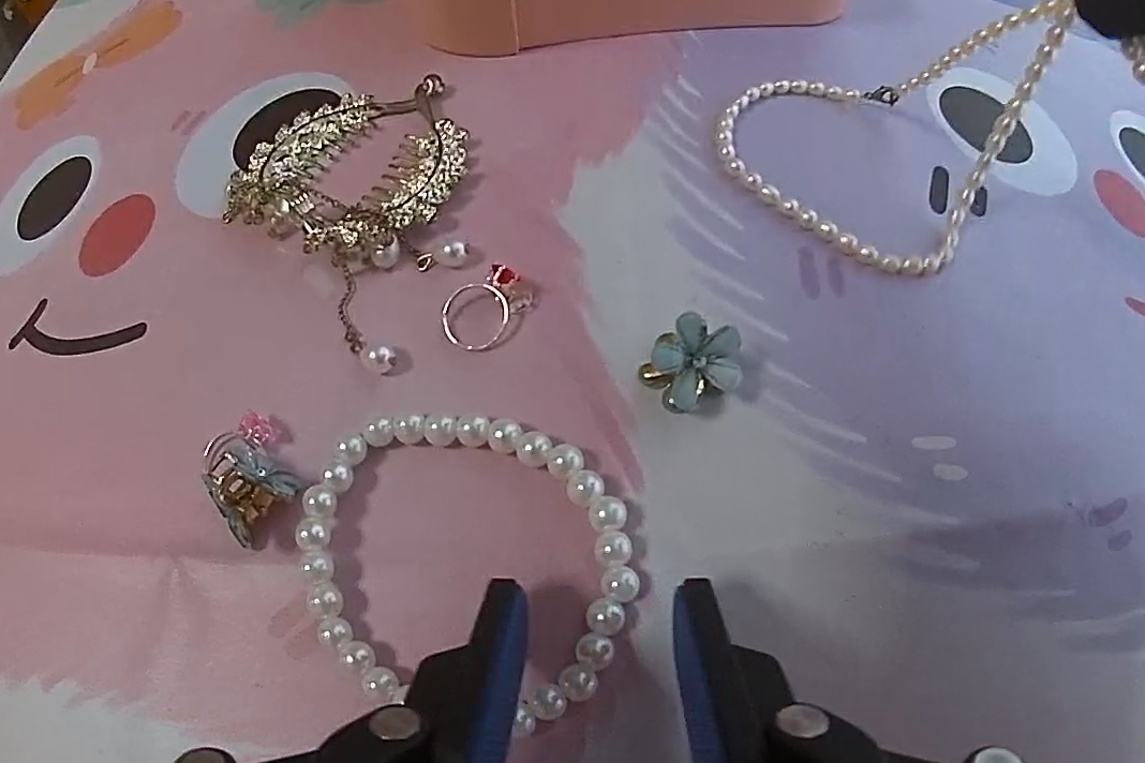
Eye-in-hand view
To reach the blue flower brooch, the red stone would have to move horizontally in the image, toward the right.
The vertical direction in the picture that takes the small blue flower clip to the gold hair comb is up.
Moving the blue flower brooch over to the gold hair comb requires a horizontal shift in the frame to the left.
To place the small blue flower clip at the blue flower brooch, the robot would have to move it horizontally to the right in the image.
